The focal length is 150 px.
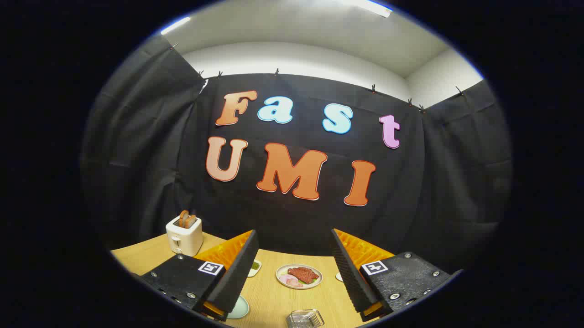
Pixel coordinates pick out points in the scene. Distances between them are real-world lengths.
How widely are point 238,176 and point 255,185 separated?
0.406 feet

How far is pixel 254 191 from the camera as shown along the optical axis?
0.852m

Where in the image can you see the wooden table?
[273,296]

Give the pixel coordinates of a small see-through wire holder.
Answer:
(305, 318)

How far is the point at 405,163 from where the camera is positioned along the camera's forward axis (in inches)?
33.15

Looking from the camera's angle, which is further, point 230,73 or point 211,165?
point 230,73

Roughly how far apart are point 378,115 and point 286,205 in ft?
3.046

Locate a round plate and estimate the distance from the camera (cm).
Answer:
(299, 276), 46.3 cm

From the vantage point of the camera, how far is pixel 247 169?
865 millimetres

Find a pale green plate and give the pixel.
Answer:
[239, 307]

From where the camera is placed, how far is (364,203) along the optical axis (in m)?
0.823

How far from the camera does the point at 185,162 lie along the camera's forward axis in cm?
90.6

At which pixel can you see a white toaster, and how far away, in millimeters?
[184,234], 405 millimeters

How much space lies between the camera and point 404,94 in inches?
38.59

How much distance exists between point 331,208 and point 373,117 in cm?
75.1

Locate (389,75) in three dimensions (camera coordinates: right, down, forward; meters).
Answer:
(0.984, -1.137, 1.008)

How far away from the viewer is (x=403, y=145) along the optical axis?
85.4 cm

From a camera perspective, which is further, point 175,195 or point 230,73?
point 230,73

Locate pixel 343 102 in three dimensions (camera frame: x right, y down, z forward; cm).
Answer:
(32.9, -53.4, 89.2)

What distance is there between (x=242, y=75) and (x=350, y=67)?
0.986 m

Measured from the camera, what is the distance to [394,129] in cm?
87.4
